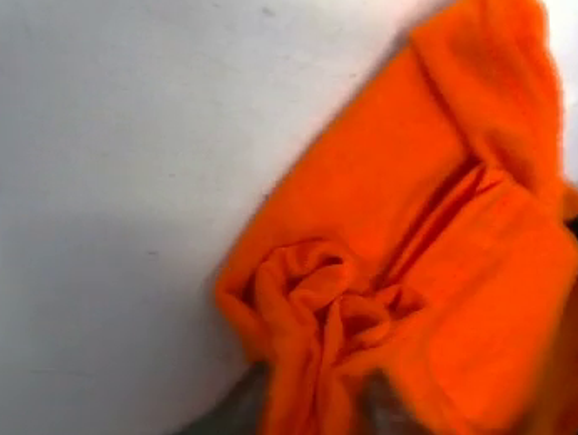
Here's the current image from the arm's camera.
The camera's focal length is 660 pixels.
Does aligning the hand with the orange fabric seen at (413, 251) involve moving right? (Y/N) Y
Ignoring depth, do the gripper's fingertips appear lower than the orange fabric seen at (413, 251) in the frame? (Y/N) Y
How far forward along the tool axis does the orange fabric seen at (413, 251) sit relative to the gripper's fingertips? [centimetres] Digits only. 3.7
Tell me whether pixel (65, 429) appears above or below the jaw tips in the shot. below
